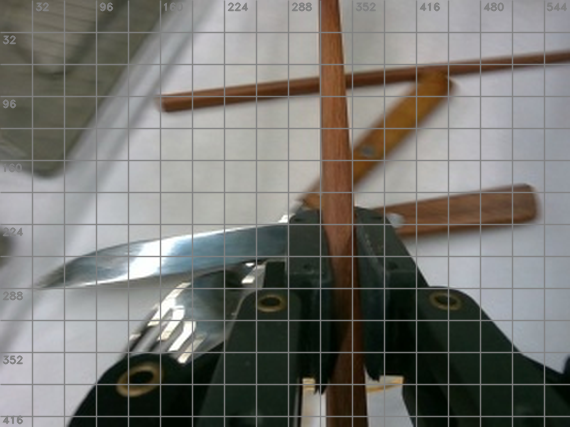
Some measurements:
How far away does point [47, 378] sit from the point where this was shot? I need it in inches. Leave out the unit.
6.0
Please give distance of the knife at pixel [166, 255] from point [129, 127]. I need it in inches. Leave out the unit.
3.3
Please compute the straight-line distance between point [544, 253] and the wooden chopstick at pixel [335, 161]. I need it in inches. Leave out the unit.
4.3
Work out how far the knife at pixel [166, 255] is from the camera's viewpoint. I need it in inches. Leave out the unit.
6.2
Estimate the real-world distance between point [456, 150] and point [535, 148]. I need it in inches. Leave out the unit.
1.4
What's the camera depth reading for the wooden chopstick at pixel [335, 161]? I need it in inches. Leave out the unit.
4.2
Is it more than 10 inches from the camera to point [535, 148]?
no
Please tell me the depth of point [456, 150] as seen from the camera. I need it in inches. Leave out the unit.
7.0
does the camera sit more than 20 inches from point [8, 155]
no
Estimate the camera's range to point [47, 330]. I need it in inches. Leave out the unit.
6.4
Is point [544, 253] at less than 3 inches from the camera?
no
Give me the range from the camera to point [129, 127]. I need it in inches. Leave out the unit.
8.0
